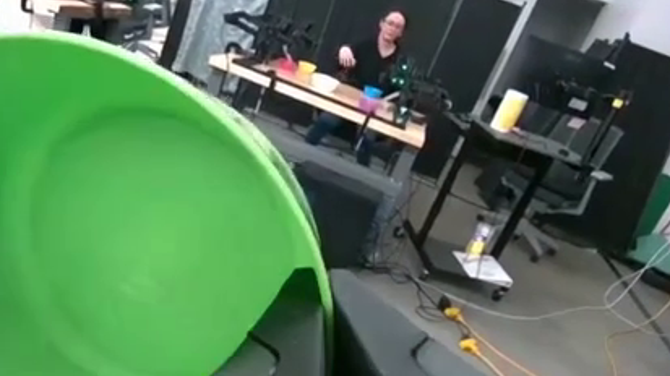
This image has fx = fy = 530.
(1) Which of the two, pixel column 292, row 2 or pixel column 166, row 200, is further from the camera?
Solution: pixel column 292, row 2
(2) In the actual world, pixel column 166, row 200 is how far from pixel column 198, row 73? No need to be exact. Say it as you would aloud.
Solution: four hundred seventy-four centimetres
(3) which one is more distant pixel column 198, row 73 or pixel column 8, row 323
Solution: pixel column 198, row 73
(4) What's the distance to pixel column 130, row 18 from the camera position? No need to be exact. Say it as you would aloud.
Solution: three hundred forty-three centimetres
